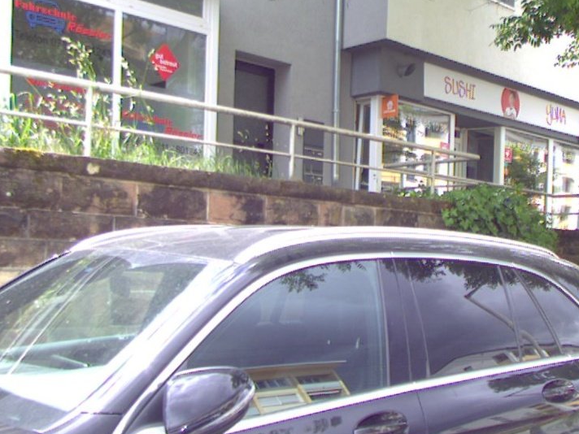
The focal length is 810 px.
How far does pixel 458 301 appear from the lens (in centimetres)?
287

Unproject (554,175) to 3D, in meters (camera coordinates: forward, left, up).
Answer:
(16.19, -5.30, 0.77)

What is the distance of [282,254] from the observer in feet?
7.42

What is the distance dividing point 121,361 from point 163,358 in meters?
0.20

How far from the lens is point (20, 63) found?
454 centimetres

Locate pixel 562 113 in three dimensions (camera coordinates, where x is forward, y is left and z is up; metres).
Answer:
(15.26, -5.12, 1.86)

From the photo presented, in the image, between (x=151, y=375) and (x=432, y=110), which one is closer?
(x=151, y=375)

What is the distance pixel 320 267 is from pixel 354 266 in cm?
11

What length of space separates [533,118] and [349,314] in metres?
12.7

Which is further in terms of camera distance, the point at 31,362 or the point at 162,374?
the point at 162,374

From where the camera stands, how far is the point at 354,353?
4.00 m

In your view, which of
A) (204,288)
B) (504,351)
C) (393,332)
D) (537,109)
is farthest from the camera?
(537,109)

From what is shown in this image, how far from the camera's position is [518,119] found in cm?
1431

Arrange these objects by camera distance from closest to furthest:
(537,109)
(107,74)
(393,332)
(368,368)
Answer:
(393,332)
(368,368)
(107,74)
(537,109)

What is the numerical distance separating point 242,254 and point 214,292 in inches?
9.0

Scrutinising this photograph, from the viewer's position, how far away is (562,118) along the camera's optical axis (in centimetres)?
1526

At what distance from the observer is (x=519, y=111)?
14217mm

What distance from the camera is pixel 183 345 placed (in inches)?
146

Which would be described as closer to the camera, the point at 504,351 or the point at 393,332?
the point at 393,332

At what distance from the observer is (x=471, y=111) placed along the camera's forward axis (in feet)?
44.0

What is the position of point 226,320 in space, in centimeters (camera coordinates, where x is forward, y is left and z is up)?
(216, 17, -27)

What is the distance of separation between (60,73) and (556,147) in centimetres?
1255

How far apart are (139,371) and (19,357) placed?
0.55m
